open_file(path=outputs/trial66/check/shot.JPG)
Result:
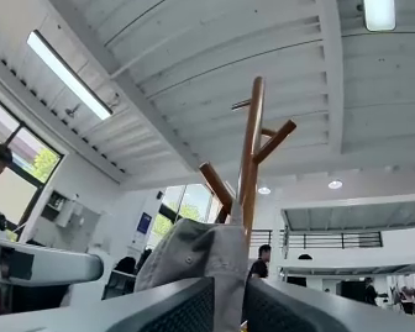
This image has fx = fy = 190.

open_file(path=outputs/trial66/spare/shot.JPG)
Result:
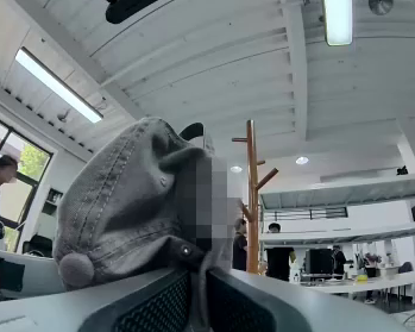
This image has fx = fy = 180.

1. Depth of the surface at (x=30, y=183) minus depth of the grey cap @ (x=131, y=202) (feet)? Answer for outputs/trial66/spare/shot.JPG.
8.0 feet
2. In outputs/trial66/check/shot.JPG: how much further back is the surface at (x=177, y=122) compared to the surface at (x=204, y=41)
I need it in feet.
2.9 feet
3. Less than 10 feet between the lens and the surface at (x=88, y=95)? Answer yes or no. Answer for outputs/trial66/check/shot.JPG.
yes
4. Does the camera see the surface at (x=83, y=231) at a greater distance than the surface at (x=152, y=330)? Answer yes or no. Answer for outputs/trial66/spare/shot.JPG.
yes
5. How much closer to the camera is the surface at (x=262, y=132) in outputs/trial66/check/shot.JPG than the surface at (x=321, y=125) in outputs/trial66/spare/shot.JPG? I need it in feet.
5.9 feet
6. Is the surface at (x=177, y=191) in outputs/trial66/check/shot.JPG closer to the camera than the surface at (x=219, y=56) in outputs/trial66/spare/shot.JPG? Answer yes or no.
no
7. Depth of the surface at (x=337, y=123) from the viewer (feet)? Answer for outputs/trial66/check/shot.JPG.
5.1 feet
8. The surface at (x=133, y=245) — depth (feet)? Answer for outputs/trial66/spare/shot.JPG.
0.3 feet
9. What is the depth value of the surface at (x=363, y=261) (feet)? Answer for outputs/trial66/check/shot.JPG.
2.9 feet
